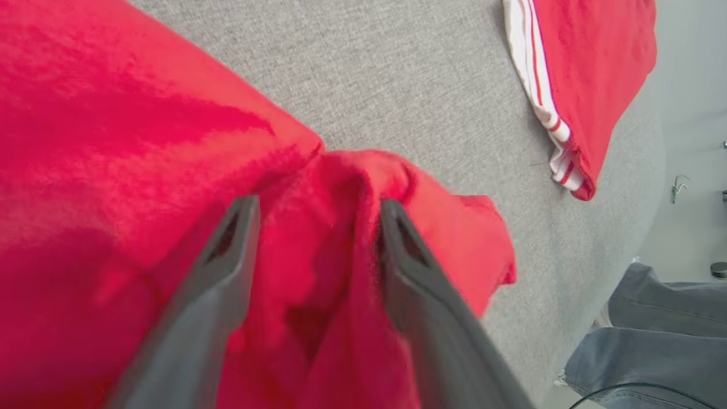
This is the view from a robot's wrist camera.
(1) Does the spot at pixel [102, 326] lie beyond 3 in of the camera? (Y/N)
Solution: Y
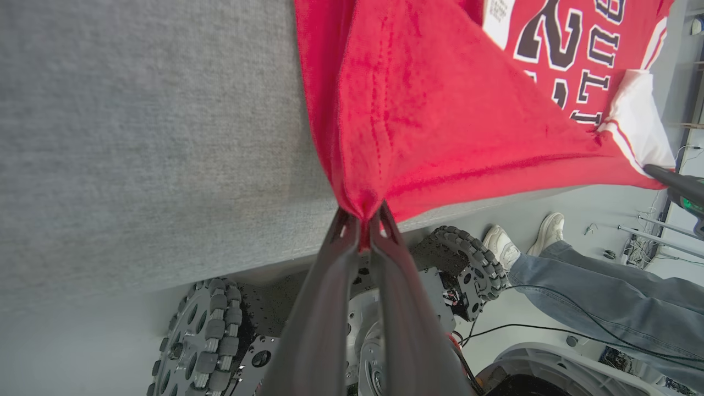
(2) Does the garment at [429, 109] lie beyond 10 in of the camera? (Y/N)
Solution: N
